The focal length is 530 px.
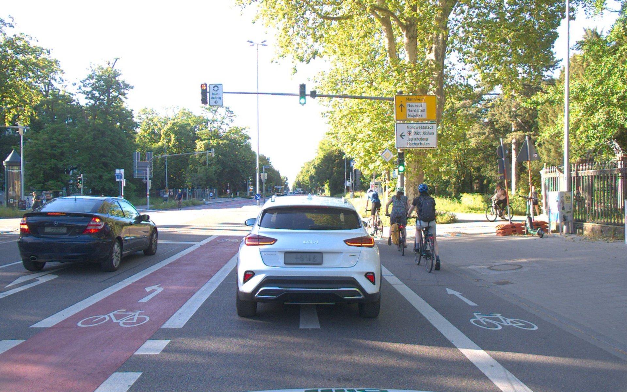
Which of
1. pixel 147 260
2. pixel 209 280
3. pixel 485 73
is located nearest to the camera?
pixel 209 280

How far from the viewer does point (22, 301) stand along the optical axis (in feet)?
24.4

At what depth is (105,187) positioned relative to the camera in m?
60.9

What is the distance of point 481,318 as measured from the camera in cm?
679

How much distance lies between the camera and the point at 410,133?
73.0ft

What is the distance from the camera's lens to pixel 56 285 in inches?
342

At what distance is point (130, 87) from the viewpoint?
205 ft

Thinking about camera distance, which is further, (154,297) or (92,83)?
(92,83)

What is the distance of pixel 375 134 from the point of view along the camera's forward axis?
24020 mm

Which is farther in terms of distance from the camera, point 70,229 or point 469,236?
point 469,236

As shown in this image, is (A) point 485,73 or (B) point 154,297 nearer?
(B) point 154,297

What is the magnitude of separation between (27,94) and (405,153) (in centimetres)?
1641

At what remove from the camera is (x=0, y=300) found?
7533mm

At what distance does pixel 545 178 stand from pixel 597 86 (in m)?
3.50

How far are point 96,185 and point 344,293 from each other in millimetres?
60189

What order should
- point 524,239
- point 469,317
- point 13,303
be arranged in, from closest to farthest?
point 469,317 < point 13,303 < point 524,239

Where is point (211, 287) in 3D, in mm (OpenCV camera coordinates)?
(-1760, 1483, 8629)

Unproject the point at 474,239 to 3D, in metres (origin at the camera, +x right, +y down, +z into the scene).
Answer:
(4.85, 1.37, 16.40)

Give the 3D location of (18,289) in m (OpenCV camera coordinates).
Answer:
(-4.77, 1.47, 8.39)

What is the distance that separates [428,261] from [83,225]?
270 inches

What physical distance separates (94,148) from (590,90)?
5838cm

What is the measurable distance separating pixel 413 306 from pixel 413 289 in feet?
4.06

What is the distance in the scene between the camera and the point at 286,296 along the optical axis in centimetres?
609
